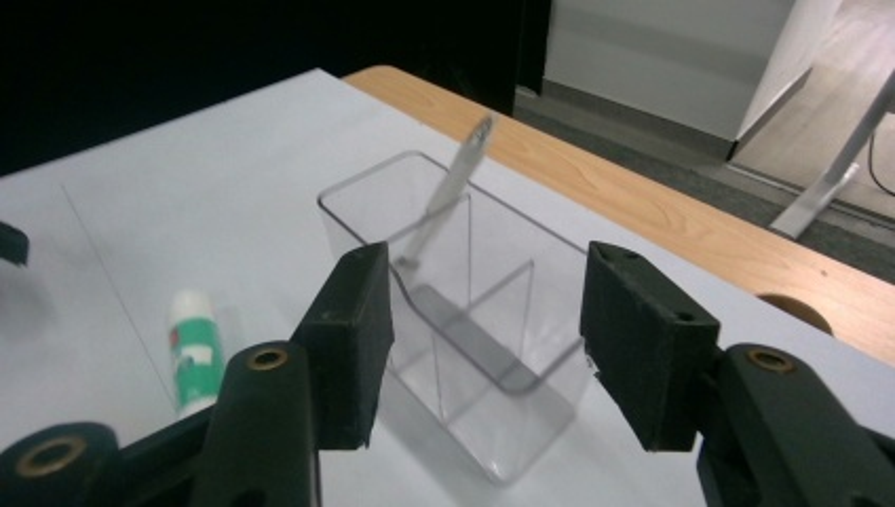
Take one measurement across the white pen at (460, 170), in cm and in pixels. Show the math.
Actual size ~ 8.4 cm
Opposite edges: (406, 264), (493, 114)
Size in the image = sqrt((493 - 406)**2 + (264 - 114)**2) = 173 px
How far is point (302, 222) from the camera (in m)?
0.359
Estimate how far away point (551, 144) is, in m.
0.467
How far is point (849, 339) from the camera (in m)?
0.286
